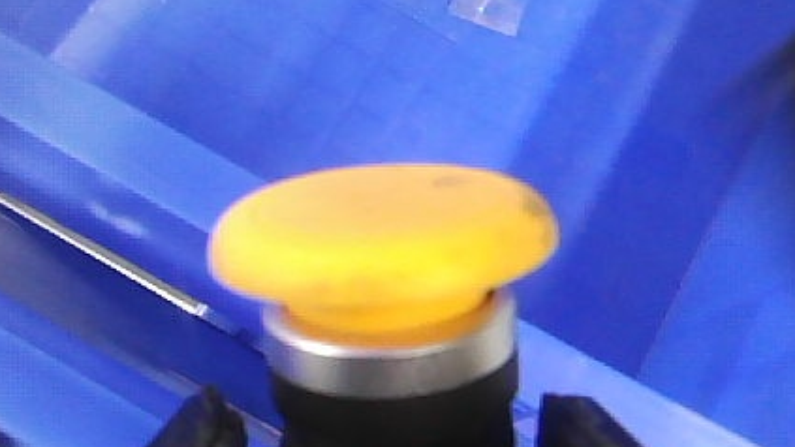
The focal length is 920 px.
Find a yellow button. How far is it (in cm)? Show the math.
Location: (384, 254)
Edges: (209, 252), (551, 252)
Apparent size = 551 - 209 = 342 px
Actual size ≈ 3.4 cm
Depth = focal length × actual size / apparent size = 920 × 3.4 / 342 = 9.1 cm
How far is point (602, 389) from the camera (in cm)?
17.8
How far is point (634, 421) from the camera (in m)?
0.177
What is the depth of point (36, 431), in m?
0.165
